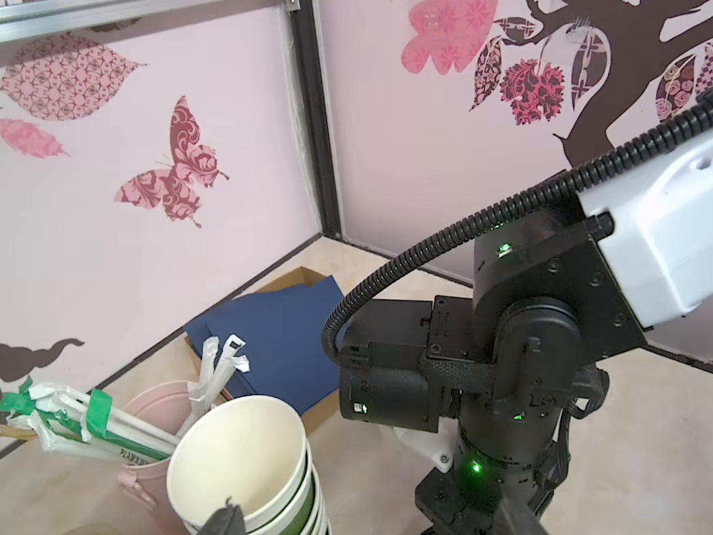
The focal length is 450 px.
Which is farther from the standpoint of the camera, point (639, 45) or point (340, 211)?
point (340, 211)

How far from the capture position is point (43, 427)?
328 millimetres

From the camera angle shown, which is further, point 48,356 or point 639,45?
point 48,356

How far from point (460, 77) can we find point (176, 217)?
1.580ft

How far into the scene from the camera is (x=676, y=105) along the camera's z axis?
1.701 feet

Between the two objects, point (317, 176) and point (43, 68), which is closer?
point (43, 68)

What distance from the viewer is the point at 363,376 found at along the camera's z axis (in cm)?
26.0

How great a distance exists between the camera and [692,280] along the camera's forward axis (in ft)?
0.579

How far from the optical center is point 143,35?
2.032 feet

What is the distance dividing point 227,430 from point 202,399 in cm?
9.0

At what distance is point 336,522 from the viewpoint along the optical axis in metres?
0.445

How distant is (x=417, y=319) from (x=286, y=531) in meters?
0.153

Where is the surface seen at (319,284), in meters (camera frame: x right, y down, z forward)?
(-0.056, 0.024, 0.690)

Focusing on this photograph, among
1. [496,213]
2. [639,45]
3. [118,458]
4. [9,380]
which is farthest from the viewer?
[9,380]

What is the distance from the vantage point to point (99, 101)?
59.7cm

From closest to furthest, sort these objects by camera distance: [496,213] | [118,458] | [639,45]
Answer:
1. [496,213]
2. [118,458]
3. [639,45]

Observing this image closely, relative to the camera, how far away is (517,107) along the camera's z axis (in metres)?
0.635

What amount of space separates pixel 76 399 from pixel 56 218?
32.1 centimetres

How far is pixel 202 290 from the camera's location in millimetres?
800

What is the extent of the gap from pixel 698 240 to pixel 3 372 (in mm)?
727

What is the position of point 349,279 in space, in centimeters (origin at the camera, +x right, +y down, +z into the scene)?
(-1.1, 2.0, 79.4)

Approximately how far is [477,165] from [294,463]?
54.8cm

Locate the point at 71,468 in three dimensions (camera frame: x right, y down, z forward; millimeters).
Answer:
(-336, 222, 531)
